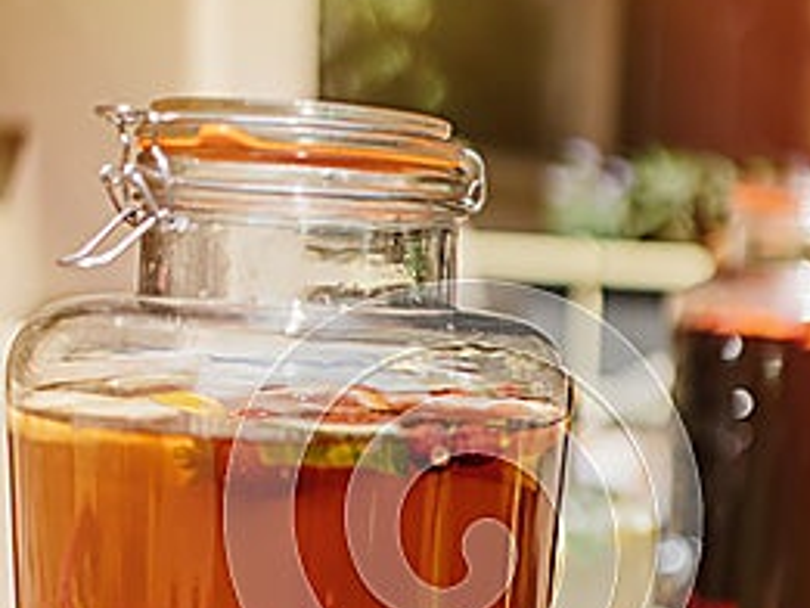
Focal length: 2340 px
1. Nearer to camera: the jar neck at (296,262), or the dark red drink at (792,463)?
the jar neck
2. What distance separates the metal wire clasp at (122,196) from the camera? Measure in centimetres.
93 centimetres
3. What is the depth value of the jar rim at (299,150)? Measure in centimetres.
90 centimetres
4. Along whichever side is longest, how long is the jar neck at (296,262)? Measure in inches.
5 inches
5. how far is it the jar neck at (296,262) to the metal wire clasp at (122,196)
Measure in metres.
0.07 metres
